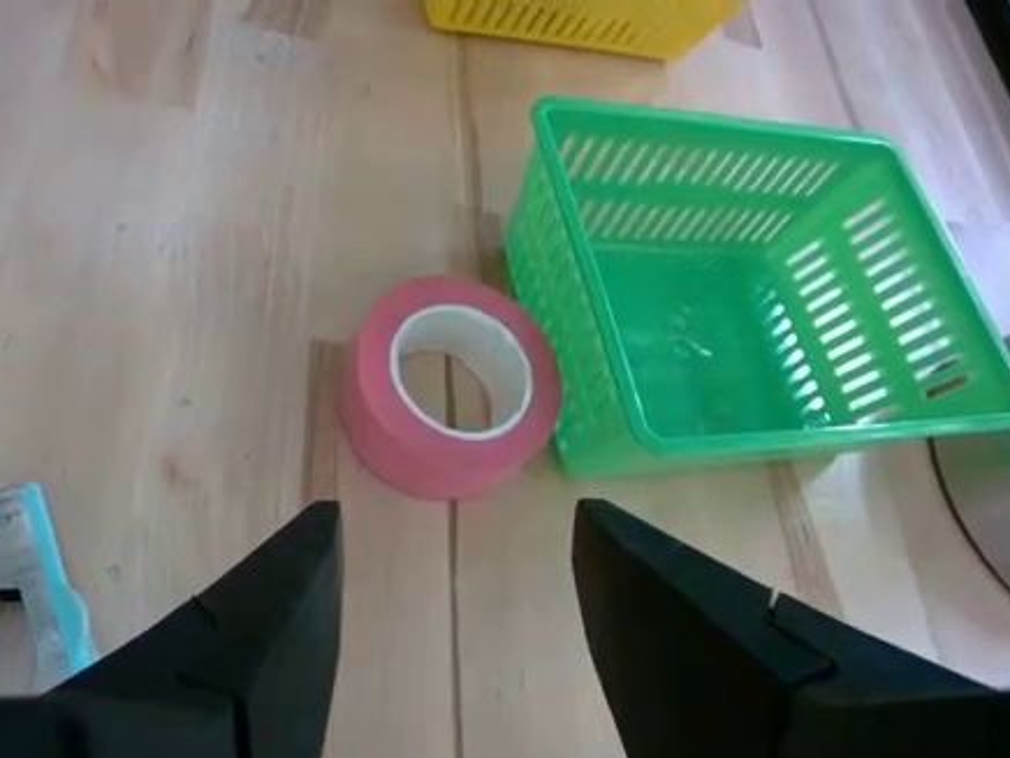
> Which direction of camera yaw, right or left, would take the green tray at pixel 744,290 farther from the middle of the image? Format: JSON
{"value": "left"}
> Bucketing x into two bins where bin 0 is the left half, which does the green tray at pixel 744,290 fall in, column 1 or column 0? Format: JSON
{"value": "column 1"}
